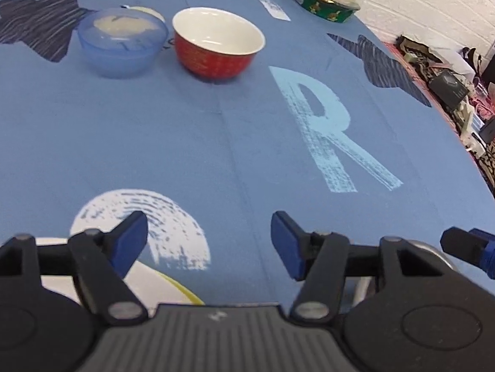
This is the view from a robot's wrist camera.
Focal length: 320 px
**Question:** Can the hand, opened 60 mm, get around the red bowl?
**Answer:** No.

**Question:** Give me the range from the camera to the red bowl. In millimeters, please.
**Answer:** 395 mm.

